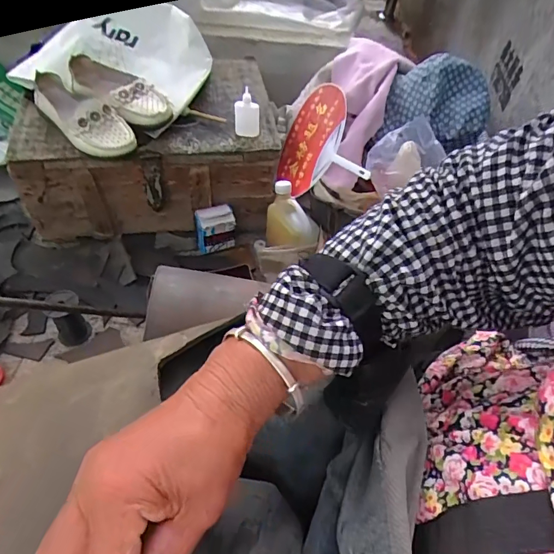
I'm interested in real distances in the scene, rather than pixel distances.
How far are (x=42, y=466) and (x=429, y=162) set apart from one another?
65.0 centimetres

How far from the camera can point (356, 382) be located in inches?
10.41

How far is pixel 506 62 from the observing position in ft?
2.39

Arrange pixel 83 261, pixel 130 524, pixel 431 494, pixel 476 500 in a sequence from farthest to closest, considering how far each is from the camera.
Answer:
1. pixel 83 261
2. pixel 431 494
3. pixel 476 500
4. pixel 130 524

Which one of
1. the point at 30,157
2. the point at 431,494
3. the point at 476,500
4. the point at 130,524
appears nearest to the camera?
the point at 130,524

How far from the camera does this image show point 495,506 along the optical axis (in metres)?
0.21

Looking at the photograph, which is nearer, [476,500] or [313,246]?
[476,500]

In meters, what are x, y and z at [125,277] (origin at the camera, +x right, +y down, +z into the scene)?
(-0.291, 0.001, 0.835)

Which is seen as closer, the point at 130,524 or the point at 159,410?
the point at 130,524

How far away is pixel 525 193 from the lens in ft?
0.75

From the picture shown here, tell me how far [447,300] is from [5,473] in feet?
0.93

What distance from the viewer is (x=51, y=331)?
768 millimetres

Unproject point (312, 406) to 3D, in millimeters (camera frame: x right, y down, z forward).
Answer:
(25, 93, 311)

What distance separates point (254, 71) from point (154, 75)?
206 mm

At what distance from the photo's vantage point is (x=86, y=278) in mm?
834

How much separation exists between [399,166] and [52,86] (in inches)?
24.63

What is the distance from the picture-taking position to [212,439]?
21.5cm

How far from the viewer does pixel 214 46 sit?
0.92m

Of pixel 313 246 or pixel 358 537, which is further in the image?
pixel 313 246

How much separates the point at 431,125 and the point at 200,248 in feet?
1.62

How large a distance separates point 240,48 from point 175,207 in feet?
1.19

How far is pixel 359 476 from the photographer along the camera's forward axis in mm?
263

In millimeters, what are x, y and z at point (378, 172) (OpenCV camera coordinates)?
(161, -166, 689)
